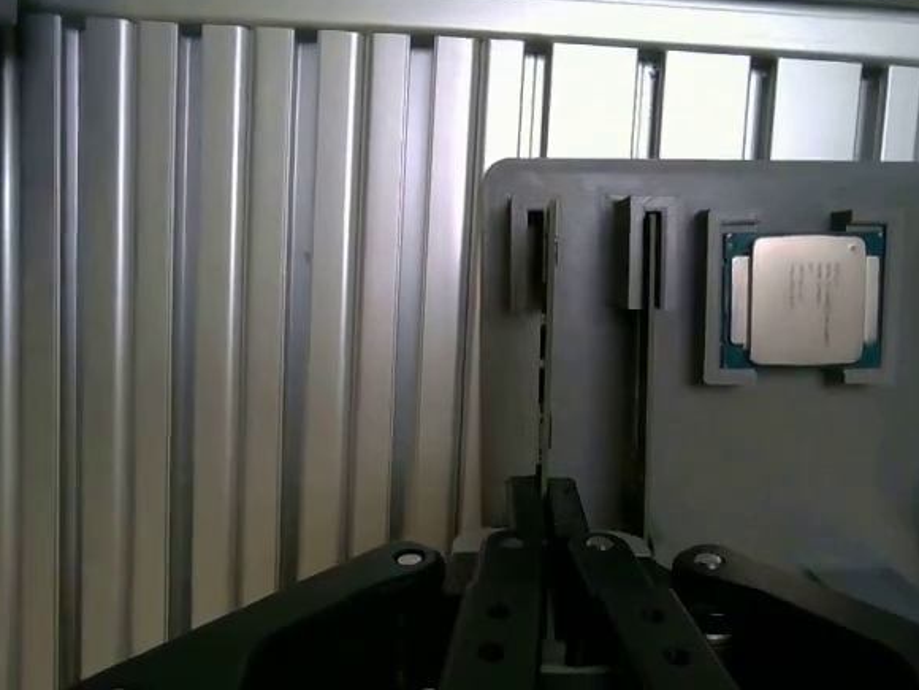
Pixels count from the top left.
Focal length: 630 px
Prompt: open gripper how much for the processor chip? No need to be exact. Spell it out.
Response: Four centimetres.

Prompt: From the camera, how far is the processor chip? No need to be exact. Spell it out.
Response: Twenty centimetres.

